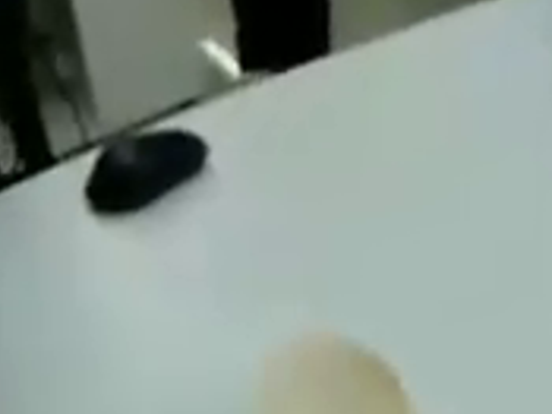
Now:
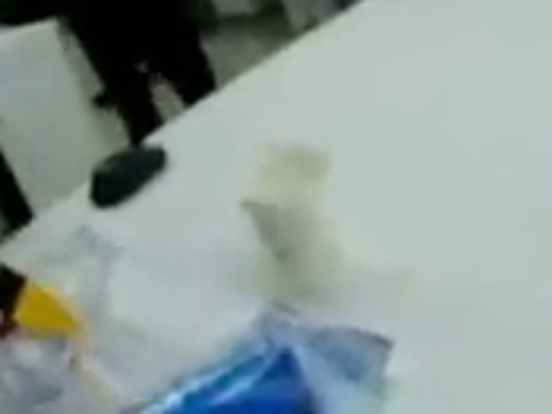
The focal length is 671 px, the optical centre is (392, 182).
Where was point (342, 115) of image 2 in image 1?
[465, 181]
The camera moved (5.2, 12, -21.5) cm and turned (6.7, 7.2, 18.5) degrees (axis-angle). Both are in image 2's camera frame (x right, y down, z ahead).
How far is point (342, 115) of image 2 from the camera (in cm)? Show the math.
Match in image 1: (465, 181)
Lens distortion: small
Corrected for the turn = (465, 181) rotated by (-6.7, -7.2, -18.5) degrees = (390, 249)
Shift in y = 249 − 115 = 134 px
Pixels from centre = 249 − 182 = 67 px
Depth = (focal length × move down − pixels from centre × move ahead) ÷ shift = (671 × 12 − 67 × (-21.5)) ÷ 134 = (8052 − (-1440.5)) ÷ 134 = 9492.5 ÷ 134 = 70.8 cm
